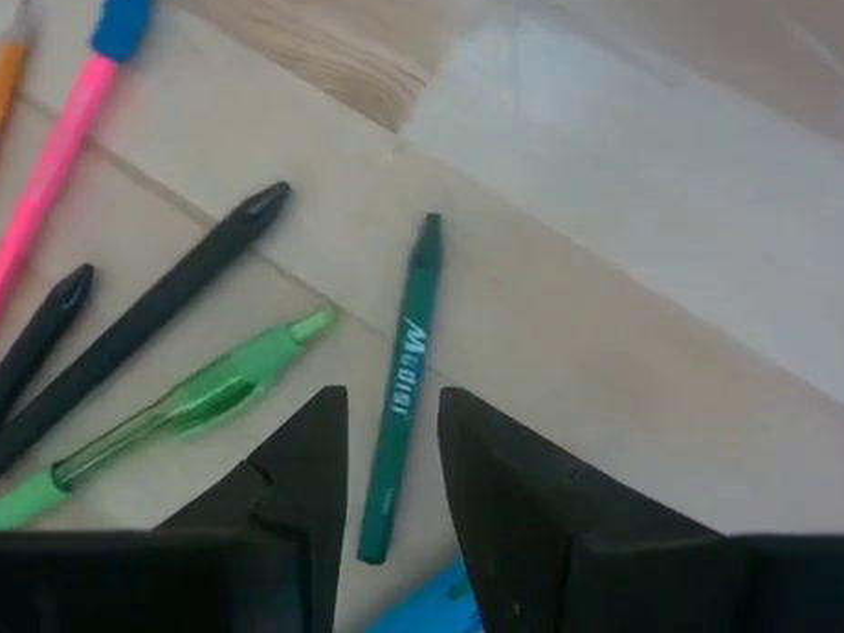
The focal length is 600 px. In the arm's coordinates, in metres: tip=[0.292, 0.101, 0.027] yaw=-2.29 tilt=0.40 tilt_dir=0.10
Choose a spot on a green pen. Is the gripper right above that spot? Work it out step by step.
Green pen: pixel (415, 323)
Where the gripper would land: (428, 369)
Error right in the image ≈ -0.003 m
Error up in the image ≈ 0.011 m
Image right, in the arm's axes = (cos(yaw), sin(yaw)) = (cos(-2.29), sin(-2.29)) = (-0.659, -0.752)
Image up, in the arm's axes = (-sin(yaw), cos(yaw)) = (0.752, -0.659)
Move = error right · image right + error up · image up = -0.003 · (-0.659, -0.752) + 0.011 · (0.752, -0.659) = (0.010, -0.005) m
Goal = tip + move = (0.292, 0.101) + (0.010, -0.005) = (0.302, 0.096) m
Distance to move = √(0.010² + (-0.005)²) = 0.011 m
Lined up (within 0.02 m)? 0.011 < 0.02, so yes
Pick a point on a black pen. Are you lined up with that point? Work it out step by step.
Black pen: pixel (239, 230)
Where the gripper would land: (428, 369)
Error right in the image ≈ -0.049 m
Error up in the image ≈ 0.034 m
Image right, in the arm's axes = (cos(yaw), sin(yaw)) = (cos(-2.29), sin(-2.29)) = (-0.659, -0.752)
Image up, in the arm's axes = (-sin(yaw), cos(yaw)) = (0.752, -0.659)
Move = error right · image right + error up · image up = -0.049 · (-0.659, -0.752) + 0.034 · (0.752, -0.659) = (0.058, 0.014) m
Goal = tip + move = (0.292, 0.101) + (0.058, 0.014) = (0.350, 0.115) m
Distance to move = √(0.058² + 0.014²) = 0.060 m
Lined up (within 0.02 m)? 0.060 ≥ 0.02, so no
